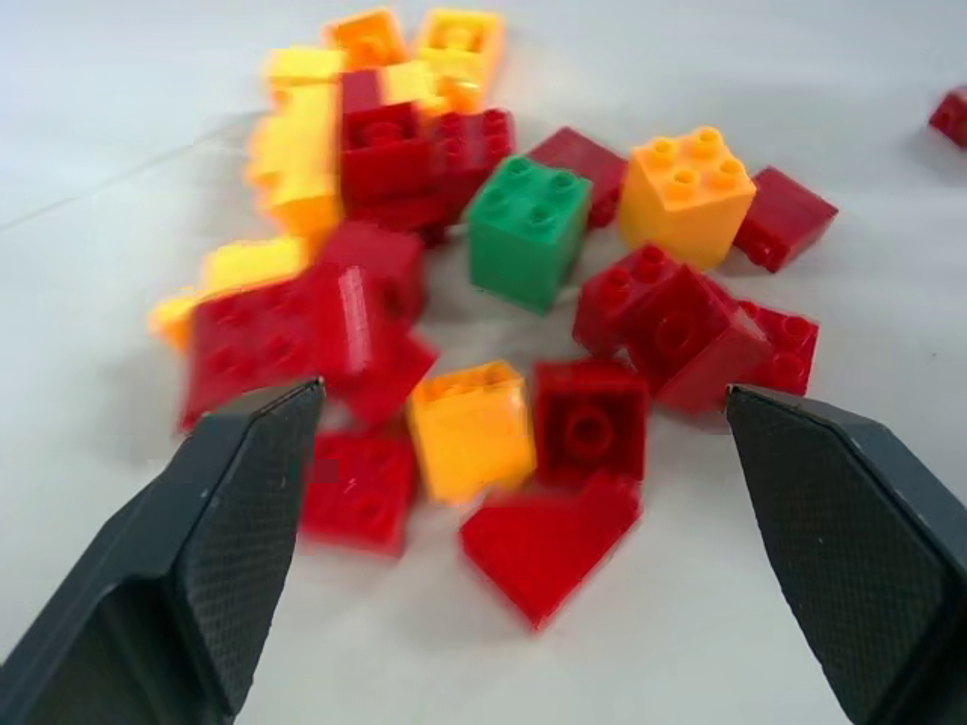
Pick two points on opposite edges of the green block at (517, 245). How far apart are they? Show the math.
Physical size: about 4.6 cm
Edges: (495, 295), (551, 169)
Size in pixels = sqrt((551 - 495)^2 + (295 - 169)^2) = 138 px
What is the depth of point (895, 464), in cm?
6.9
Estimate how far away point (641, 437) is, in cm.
16.6
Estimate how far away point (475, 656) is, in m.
0.151
